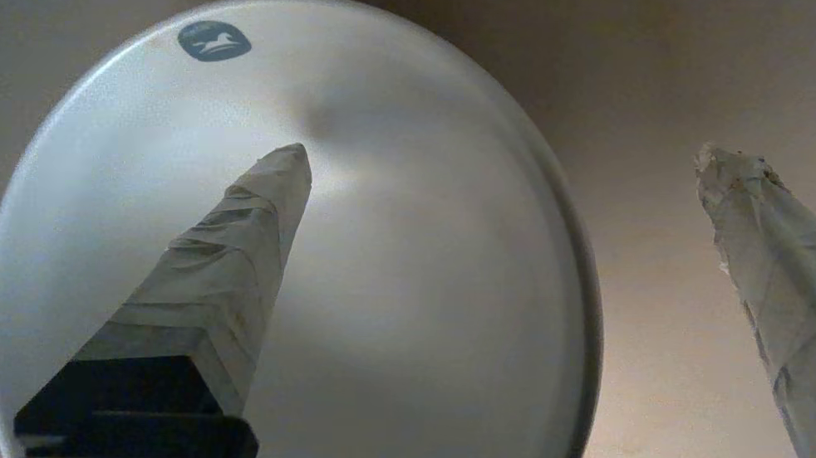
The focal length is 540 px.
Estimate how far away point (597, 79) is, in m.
0.151
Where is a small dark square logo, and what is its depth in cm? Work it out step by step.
Location: (214, 42)
Opposite edges: (179, 41), (248, 41)
Apparent span = 248 − 179 = 69 px
Physical span ≈ 1.3 cm
Depth = focal length × physical span / apparent span = 540 × 1.3 / 69 = 10.2 cm
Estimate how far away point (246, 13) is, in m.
0.103
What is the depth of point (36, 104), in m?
0.174
